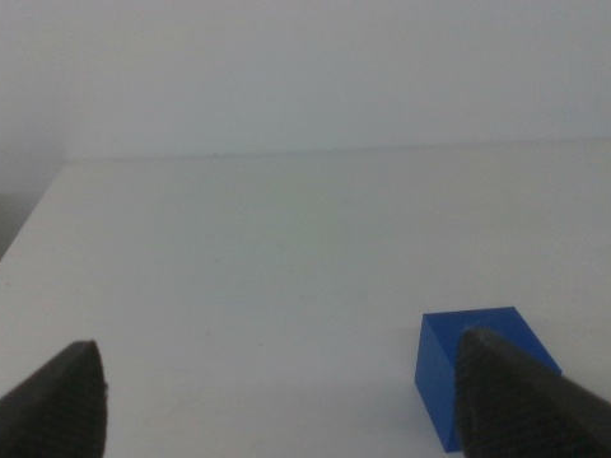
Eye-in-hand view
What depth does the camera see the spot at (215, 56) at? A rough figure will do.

568 mm

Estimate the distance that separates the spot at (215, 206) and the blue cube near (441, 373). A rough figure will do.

289 mm

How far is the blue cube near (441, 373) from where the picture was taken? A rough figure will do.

300 mm

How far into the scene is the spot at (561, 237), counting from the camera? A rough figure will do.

478 mm

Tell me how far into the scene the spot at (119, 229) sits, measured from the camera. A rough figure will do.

491 mm

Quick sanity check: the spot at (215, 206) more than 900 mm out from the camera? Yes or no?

no

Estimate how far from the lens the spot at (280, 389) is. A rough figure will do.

334 mm

